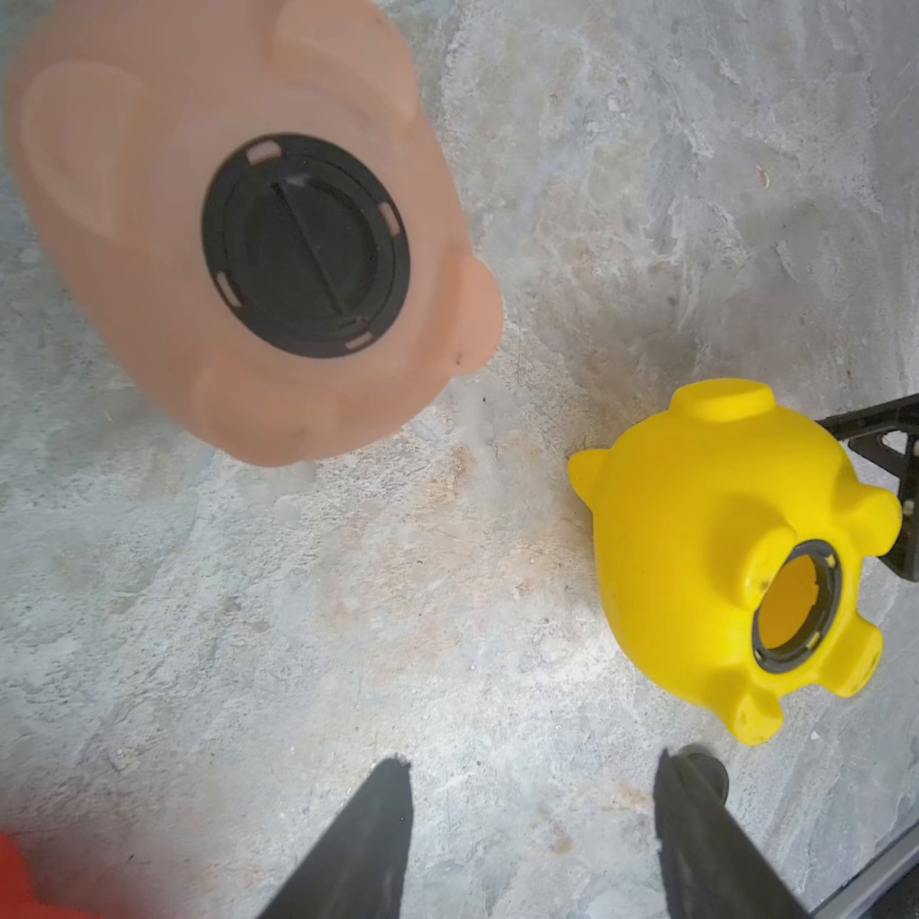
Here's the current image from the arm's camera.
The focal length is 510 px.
(1) what move, relative to the hand itself, reaches the plugged peach pig @ (253, 232)
Solution: Left 6.3 centimetres, up 8.3 centimetres and forward 6.3 centimetres
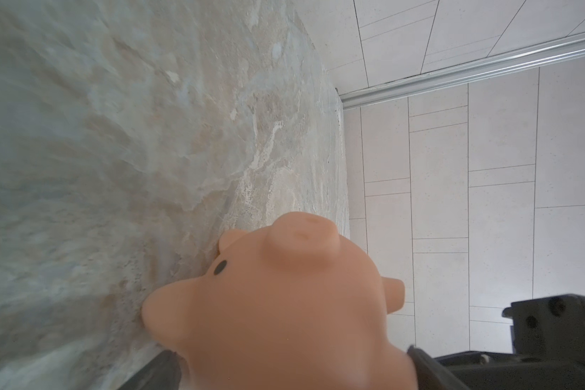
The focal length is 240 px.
(2) what move, relative to the hand itself, reaches the pig @ (293, 312)
Solution: Right 0.1 centimetres, up 3.0 centimetres and back 0.7 centimetres
